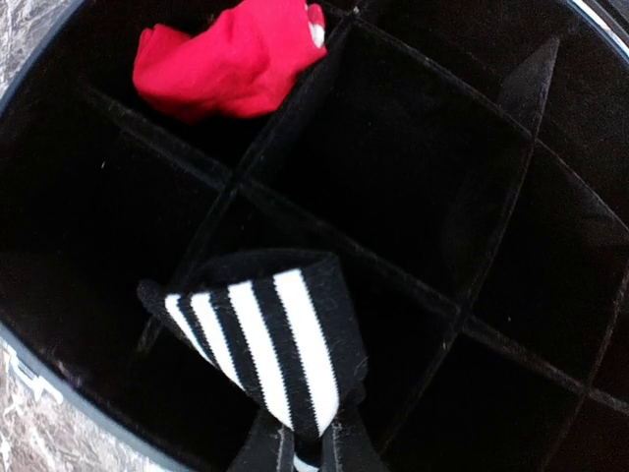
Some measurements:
The range offset of the spot at pixel x=306, y=69 beyond the spot at pixel x=25, y=350 is 0.04m.
